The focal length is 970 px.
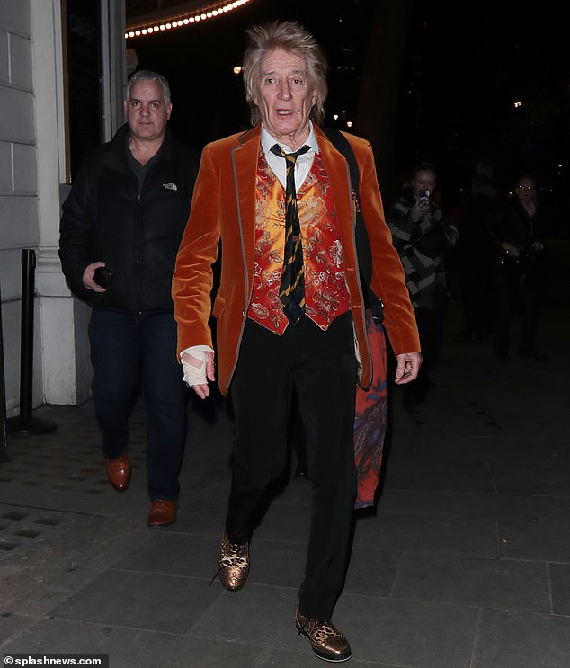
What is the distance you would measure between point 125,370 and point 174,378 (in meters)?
0.30

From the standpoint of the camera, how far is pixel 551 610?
3.78 m

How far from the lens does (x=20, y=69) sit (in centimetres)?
714

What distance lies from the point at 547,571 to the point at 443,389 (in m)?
4.46

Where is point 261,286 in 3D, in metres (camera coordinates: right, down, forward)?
(-0.08, -0.17, 3.38)

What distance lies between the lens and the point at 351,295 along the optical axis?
134 inches

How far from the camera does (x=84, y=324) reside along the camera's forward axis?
766cm

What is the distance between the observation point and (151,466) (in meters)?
4.97

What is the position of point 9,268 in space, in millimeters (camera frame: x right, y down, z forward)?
(-1980, -472, 6992)

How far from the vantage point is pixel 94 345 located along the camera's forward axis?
5070 mm

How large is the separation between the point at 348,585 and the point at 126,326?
1.77 metres

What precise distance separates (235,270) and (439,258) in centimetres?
442

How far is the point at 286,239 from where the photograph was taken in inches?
131

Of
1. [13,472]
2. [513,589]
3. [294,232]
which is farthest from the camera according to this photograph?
[13,472]

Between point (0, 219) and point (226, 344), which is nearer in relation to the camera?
point (226, 344)

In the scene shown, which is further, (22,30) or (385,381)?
(22,30)

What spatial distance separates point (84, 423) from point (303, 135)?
13.5ft

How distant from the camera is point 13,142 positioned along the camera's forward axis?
7.05m

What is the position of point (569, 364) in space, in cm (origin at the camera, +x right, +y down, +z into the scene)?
(293, 31, 1001)

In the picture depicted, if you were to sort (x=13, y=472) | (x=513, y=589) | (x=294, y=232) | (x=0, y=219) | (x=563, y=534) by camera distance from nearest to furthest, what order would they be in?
(x=294, y=232) → (x=513, y=589) → (x=563, y=534) → (x=13, y=472) → (x=0, y=219)

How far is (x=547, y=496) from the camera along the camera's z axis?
17.6 ft

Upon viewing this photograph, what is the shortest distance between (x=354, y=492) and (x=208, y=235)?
1.06m

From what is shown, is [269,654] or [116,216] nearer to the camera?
[269,654]
